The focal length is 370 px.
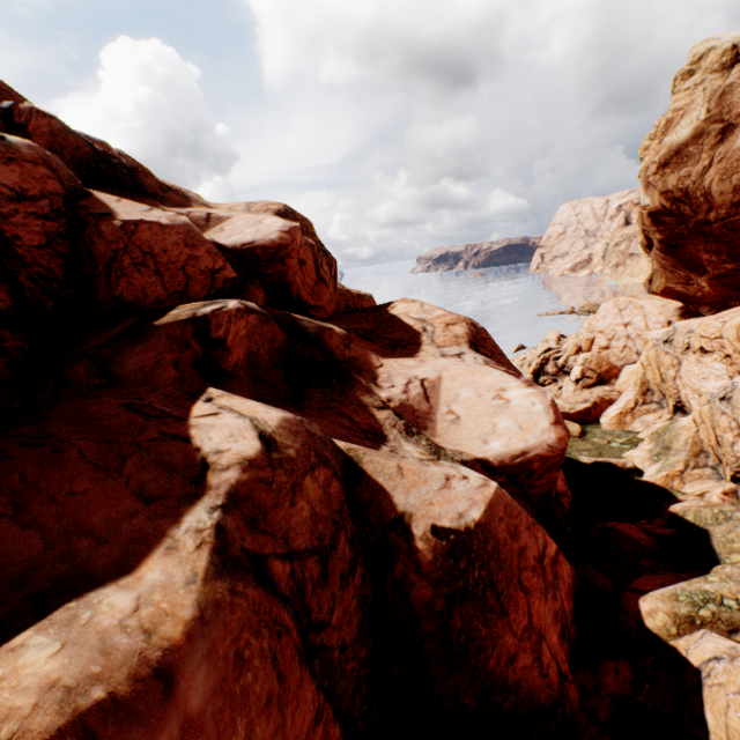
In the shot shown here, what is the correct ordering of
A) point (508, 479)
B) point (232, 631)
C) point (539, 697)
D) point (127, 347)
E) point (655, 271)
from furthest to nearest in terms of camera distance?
point (655, 271), point (508, 479), point (127, 347), point (539, 697), point (232, 631)

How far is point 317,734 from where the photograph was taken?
6.25 meters

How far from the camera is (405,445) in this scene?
40.4 feet

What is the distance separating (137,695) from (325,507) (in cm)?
504

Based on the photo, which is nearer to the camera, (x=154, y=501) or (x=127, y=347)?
(x=154, y=501)

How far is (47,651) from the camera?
3.92m

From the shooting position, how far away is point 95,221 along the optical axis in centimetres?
1406

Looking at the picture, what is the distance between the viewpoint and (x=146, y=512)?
631 centimetres

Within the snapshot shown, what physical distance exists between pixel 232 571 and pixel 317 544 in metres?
2.44

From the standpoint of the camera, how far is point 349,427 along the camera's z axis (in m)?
12.5

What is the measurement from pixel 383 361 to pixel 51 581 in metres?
13.9

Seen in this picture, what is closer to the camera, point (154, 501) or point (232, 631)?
point (232, 631)

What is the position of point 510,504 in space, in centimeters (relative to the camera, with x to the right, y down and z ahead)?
(398, 381, 1048)

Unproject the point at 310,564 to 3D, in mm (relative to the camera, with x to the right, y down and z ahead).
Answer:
(-1216, 3980, 7559)

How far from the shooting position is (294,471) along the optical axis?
27.7 ft

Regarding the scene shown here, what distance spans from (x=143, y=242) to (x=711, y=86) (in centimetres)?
8192

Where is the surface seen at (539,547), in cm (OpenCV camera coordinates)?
(486, 510, 1062)

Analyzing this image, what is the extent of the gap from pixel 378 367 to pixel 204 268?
853 cm

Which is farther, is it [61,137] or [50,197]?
[61,137]

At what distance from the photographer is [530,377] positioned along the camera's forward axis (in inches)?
1724

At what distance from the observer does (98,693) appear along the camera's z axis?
3.67 m

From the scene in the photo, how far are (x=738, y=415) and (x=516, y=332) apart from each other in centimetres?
5610

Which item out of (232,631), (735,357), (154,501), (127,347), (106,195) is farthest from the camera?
(735,357)
